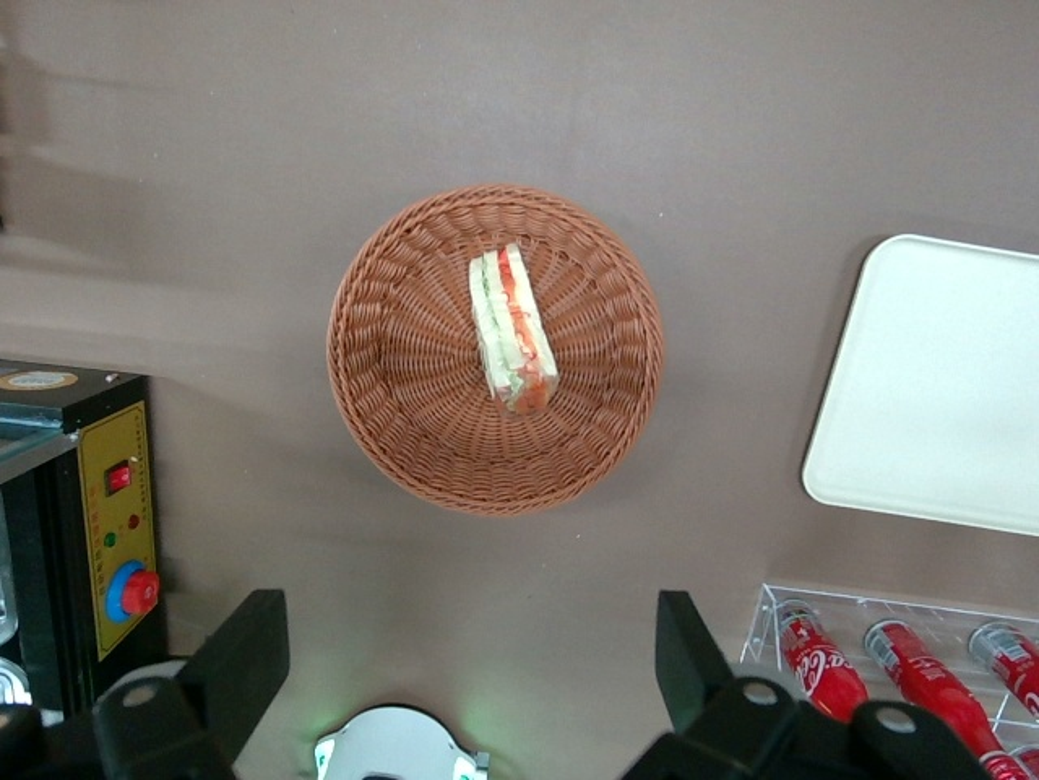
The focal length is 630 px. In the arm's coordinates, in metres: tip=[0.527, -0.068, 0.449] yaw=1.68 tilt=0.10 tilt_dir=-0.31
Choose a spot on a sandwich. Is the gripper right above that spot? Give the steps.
Sandwich: at (513, 327)
Spot straight below the gripper: (521, 359)
Error right in the image ≈ -0.007 m
Error up in the image ≈ 0.021 m
Image right, in the arm's axes = (cos(yaw), sin(yaw)) = (cos(1.68), sin(1.68)) = (-0.109, 0.994)
Image up, in the arm's axes = (-sin(yaw), cos(yaw)) = (-0.994, -0.109)
Move = error right × image right + error up × image up = -0.007 × (-0.109, 0.994) + 0.021 × (-0.994, -0.109) = (-0.020, -0.009) m
Target = tip + move = (0.527, -0.068) + (-0.020, -0.009) = (0.507, -0.077) m
Distance to move = √((-0.020)² + (-0.009)²) = 0.022 m
Lined up (within 0.02 m)? 0.022 ≥ 0.02, so no
